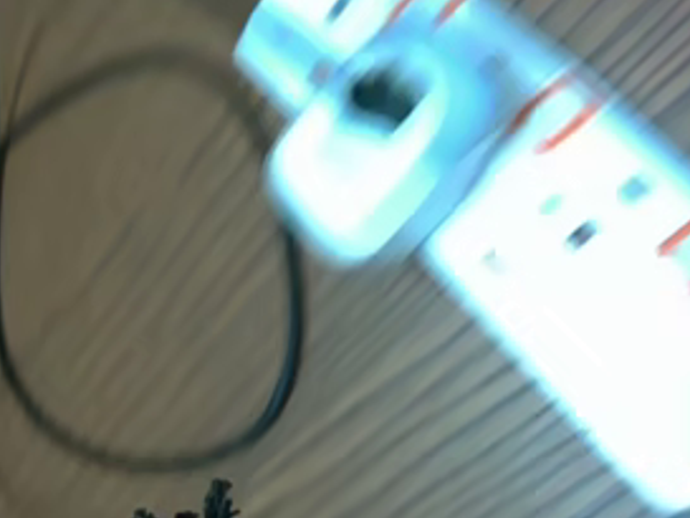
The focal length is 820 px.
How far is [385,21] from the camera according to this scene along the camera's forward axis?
27.0 cm

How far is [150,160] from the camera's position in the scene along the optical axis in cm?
34.3

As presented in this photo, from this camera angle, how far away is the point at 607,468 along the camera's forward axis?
260 mm

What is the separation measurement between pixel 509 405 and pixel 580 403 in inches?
1.33

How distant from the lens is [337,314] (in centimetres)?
30.1

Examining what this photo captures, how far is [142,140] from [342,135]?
0.135 metres

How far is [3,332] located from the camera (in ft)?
1.239

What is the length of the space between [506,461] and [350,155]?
0.364ft

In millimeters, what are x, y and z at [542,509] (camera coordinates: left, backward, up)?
(-59, -267, -77)

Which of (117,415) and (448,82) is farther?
(117,415)

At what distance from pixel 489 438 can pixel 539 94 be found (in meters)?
0.109

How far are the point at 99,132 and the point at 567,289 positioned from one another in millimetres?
215

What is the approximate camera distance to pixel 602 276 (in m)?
0.239

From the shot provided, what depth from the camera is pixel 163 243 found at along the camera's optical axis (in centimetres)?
33.7

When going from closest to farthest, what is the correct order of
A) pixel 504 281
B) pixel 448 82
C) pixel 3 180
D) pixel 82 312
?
pixel 448 82 < pixel 504 281 < pixel 82 312 < pixel 3 180

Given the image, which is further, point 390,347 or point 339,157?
point 390,347

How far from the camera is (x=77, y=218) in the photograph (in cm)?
36.0

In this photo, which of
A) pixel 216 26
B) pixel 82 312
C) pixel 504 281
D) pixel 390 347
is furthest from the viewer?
pixel 82 312

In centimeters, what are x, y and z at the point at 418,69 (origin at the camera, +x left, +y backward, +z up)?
(-1.9, -22.7, 5.1)

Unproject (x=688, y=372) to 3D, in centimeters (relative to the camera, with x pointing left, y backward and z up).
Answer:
(-8.7, -22.9, -2.9)

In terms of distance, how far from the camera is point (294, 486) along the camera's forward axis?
304 millimetres

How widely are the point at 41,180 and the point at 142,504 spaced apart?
15.6cm
